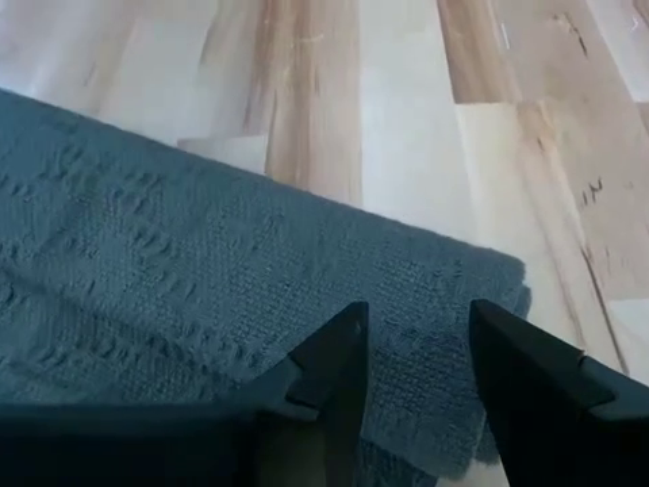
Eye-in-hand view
* **gap fingertips the textured weave seen at (91, 292) (m):** 0.101
